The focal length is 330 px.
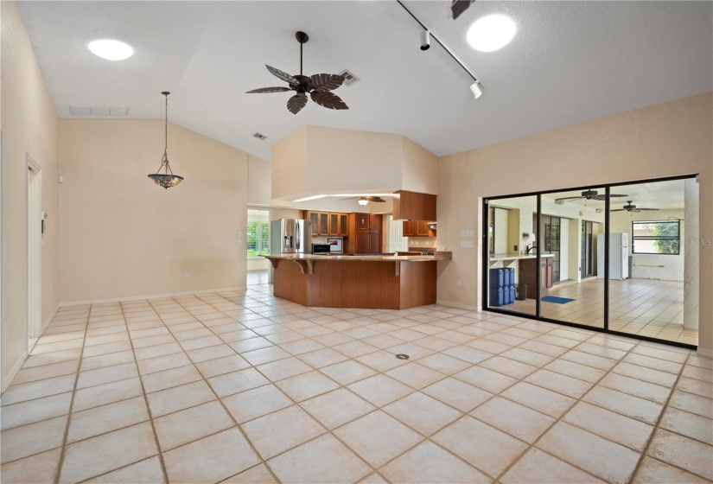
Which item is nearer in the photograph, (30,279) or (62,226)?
(30,279)

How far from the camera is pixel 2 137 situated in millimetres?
2592

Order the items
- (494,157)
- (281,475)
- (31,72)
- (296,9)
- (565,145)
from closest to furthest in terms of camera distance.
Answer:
(281,475) < (296,9) < (31,72) < (565,145) < (494,157)

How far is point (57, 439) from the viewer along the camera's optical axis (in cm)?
201

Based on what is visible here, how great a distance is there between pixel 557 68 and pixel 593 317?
3.61m

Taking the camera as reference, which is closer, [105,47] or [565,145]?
[105,47]

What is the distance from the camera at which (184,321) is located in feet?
15.9

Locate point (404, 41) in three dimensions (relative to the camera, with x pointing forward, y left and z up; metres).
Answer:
(3.34, -0.49, 2.04)

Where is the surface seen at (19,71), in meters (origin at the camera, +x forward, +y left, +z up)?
(3.18, 3.26, 1.65)

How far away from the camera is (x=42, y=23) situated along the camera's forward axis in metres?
3.39

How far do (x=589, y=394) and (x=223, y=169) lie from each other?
7496mm

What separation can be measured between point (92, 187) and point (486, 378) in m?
7.16

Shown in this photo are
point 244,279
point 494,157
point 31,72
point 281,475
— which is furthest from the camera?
point 244,279

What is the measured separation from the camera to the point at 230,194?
25.1ft

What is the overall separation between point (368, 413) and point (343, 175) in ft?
13.5

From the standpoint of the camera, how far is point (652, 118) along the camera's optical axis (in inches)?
150

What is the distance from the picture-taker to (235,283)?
774 centimetres

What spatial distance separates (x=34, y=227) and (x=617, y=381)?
665 centimetres

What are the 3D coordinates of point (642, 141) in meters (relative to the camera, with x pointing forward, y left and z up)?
(3.88, -3.38, 1.19)

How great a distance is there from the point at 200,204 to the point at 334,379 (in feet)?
19.0

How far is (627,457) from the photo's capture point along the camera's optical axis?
1872 millimetres

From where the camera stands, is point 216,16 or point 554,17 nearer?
point 554,17

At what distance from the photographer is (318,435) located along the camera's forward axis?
2.04 m
